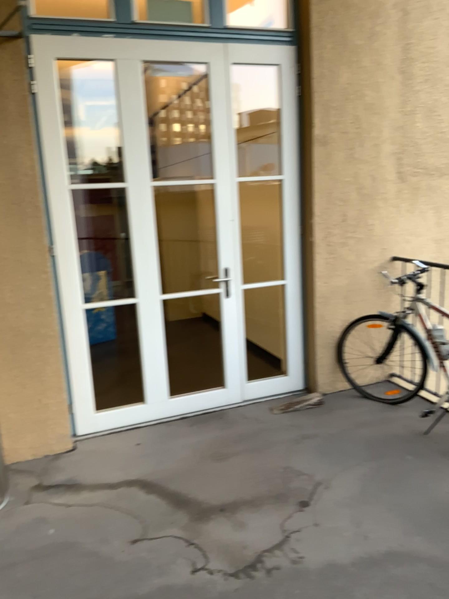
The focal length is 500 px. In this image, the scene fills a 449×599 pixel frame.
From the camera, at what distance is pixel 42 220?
3.07 metres

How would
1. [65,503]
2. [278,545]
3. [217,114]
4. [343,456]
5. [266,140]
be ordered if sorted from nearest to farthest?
1. [278,545]
2. [65,503]
3. [343,456]
4. [217,114]
5. [266,140]

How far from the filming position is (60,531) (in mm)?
2484

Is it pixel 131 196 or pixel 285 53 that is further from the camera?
pixel 285 53

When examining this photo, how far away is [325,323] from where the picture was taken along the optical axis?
12.7 feet

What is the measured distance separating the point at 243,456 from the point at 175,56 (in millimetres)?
2602

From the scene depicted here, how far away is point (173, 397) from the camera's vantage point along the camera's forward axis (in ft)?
12.3

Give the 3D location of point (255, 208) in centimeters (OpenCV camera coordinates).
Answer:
(31, -83, 492)

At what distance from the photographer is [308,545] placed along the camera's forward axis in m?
2.28

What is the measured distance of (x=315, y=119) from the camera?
358 centimetres

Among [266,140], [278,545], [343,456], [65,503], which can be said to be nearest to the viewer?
[278,545]

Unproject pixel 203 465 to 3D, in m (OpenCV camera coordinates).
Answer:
(-0.12, 1.03, 3.00)

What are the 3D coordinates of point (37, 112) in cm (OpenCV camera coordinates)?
(-112, -109, 303)

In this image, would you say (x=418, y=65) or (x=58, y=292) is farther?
(x=418, y=65)

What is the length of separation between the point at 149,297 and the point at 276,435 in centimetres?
127

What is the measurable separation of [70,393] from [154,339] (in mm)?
670

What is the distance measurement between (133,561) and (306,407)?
6.02 ft

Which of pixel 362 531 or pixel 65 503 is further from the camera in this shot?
pixel 65 503

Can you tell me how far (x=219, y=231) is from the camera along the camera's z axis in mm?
3625

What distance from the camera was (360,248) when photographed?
387cm

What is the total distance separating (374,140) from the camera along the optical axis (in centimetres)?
375

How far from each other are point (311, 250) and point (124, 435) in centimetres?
190

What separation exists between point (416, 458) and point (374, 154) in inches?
85.7
